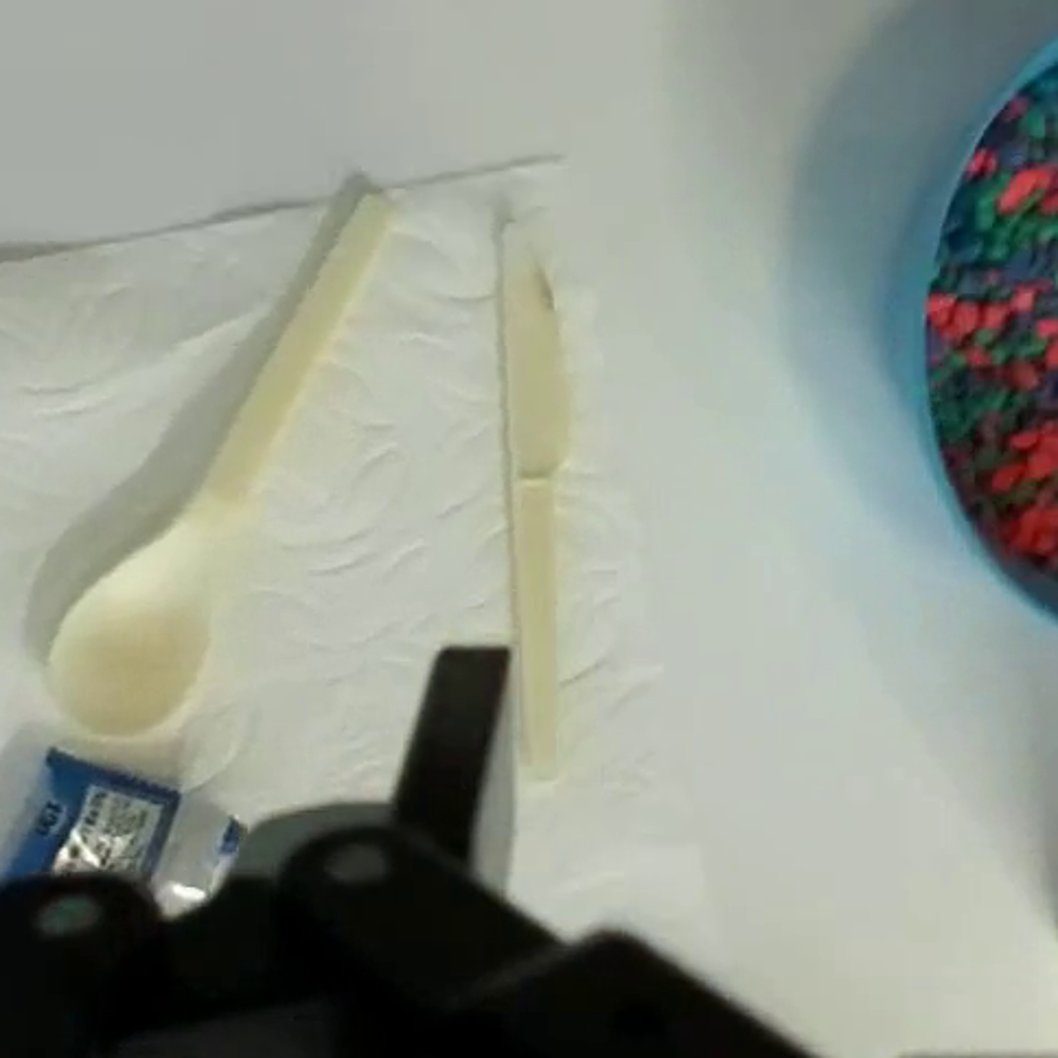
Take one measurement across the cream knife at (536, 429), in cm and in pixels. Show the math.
Real size ≈ 14.2 cm
Edges: (530, 232), (549, 771)
Size in the image = √((549 − 530)² + (771 − 232)²) = 539 px
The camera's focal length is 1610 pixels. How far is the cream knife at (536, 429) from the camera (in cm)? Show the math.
Distance from the camera = focal length × real size ÷ size in the image = 1610 × 14.2 ÷ 539 = 42.4 cm
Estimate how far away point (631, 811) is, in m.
0.44
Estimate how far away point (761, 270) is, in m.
0.43
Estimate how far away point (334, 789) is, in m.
0.41
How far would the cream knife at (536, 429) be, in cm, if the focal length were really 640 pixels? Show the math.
Distance from the camera = focal length × real size ÷ size in the image = 640 × 14.2 ÷ 539 = 16.9 cm
